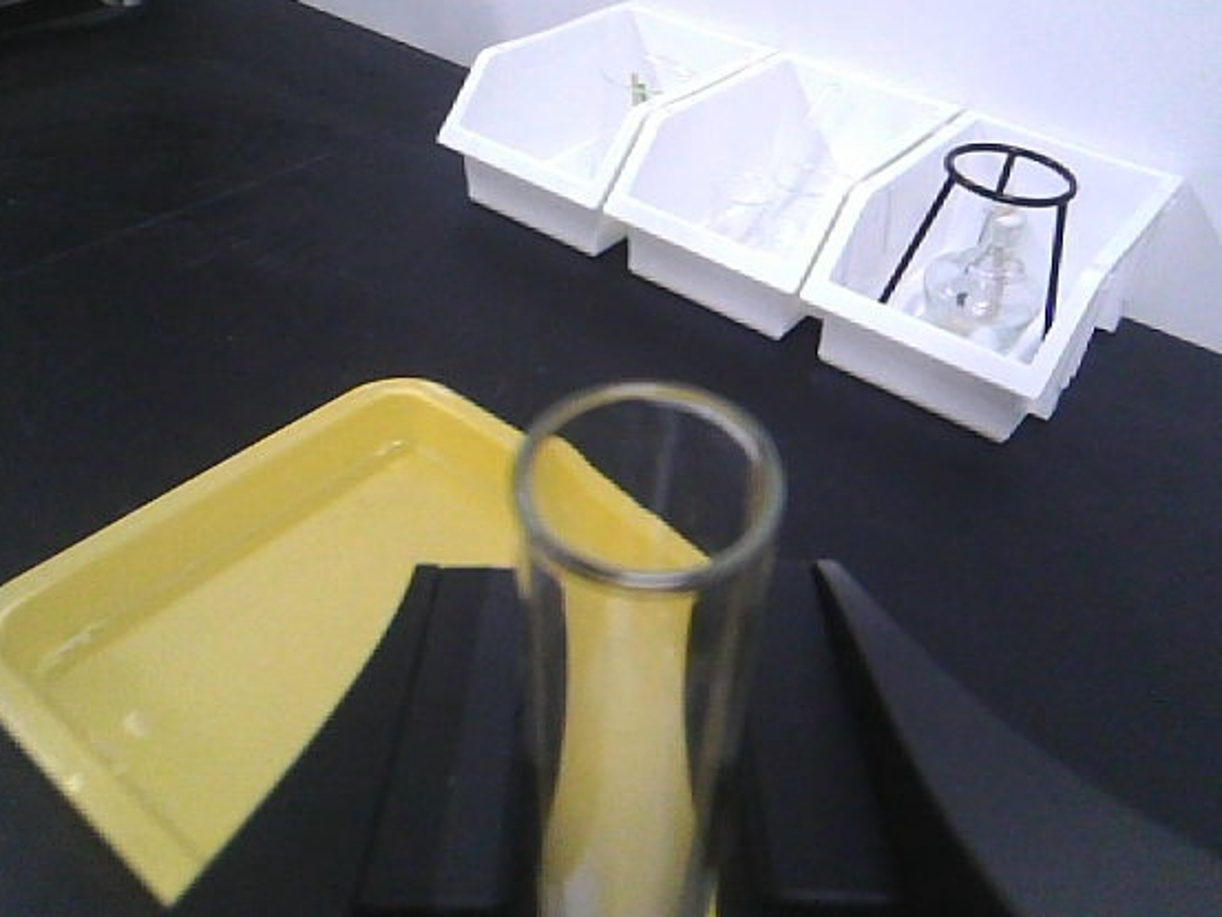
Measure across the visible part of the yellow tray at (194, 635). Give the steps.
Actual size ≈ 27.4 cm
Edge pixels: (51, 779), (443, 387)
Size in pixels = √((443 - 51)² + (779 - 387)²) = 554 px
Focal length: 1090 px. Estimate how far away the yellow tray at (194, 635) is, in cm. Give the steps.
Depth = focal length · actual size / size in pixels = 1090 · 27.4 / 554 = 53.9 cm
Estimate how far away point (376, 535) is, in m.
0.566
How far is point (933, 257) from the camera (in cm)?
73.1
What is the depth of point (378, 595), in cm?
53.3
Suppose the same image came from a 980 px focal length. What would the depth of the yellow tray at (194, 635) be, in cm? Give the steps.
Depth = focal length · actual size / size in pixels = 980 · 27.4 / 554 = 48.5 cm
